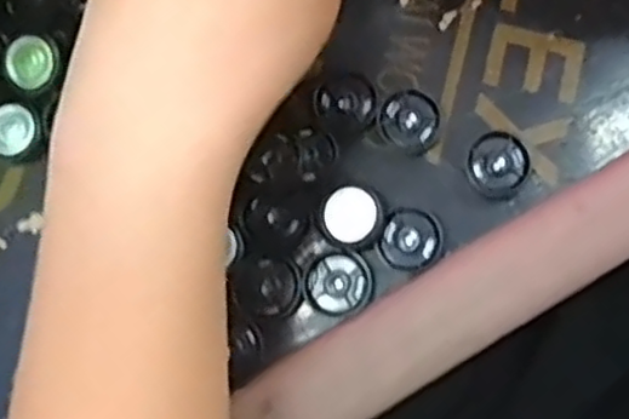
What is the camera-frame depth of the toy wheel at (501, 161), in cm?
30.0
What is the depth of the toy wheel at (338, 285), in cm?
28.7
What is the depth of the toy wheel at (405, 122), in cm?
30.4
